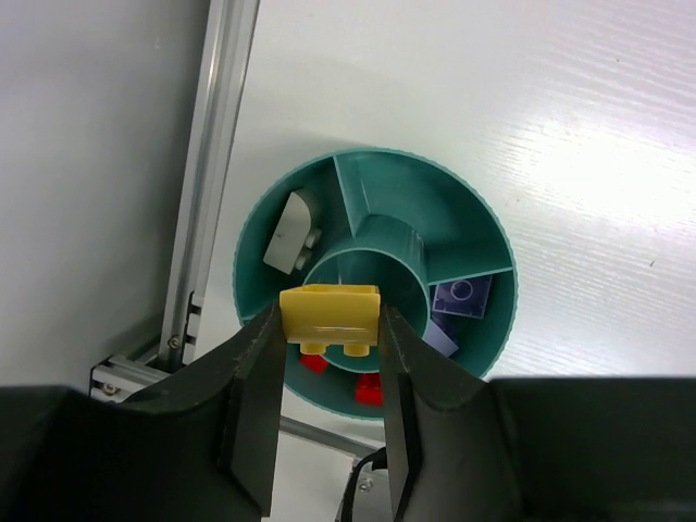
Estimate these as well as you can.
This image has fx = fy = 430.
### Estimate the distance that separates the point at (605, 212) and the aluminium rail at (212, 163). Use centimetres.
29.5 centimetres

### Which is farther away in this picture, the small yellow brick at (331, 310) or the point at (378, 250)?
The point at (378, 250)

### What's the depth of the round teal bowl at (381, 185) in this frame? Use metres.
0.269 metres

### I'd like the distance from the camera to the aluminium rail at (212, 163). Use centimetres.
35.0 centimetres

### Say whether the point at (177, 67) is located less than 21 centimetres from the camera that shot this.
Nope

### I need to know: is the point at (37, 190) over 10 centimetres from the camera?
Yep

